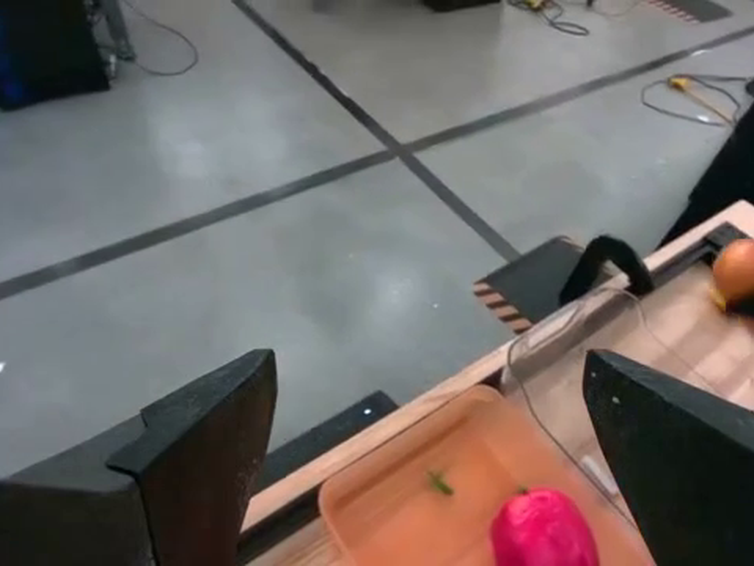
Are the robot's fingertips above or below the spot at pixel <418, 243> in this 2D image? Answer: Below
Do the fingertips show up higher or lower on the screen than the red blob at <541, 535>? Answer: Higher
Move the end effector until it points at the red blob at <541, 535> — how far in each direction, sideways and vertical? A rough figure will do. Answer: Right by 10 centimeters, down by 25 centimeters
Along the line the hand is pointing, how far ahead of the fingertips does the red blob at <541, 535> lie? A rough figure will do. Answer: 20 centimeters
